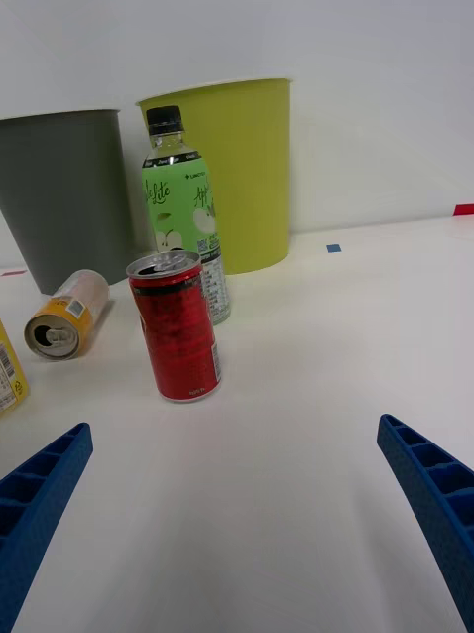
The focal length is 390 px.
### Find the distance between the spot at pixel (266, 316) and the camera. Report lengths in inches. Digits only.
16.3

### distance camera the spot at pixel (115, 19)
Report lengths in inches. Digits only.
21.5

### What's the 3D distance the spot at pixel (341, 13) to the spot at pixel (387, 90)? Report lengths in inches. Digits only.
4.8

